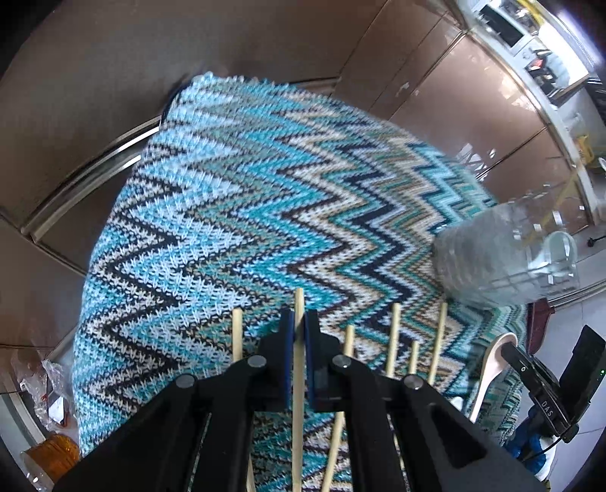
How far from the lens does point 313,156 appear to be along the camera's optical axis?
0.188 meters

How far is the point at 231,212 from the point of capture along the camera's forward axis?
0.150m

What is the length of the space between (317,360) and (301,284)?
2.78 inches

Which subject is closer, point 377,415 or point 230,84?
point 377,415

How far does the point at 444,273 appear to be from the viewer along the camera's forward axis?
0.606 ft

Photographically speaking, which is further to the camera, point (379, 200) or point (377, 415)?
point (379, 200)

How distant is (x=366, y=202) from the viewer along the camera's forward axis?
0.191 metres

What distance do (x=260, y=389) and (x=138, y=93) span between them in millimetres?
259

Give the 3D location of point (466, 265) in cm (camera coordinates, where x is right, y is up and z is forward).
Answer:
(14.2, -0.9, 16.2)

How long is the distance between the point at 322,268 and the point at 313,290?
1.7cm

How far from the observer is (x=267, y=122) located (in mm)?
186

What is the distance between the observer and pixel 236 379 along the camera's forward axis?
7.0 cm

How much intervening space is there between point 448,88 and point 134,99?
975mm

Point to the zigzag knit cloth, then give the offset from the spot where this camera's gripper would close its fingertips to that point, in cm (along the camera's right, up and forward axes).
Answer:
[227,212], offset (-4.8, 6.4, 1.9)

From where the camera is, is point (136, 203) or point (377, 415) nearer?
point (377, 415)

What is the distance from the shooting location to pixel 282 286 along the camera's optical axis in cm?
14.6

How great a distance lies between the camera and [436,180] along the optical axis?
9.58 inches

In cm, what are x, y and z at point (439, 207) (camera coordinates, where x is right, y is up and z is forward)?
(16.1, 5.5, 23.0)
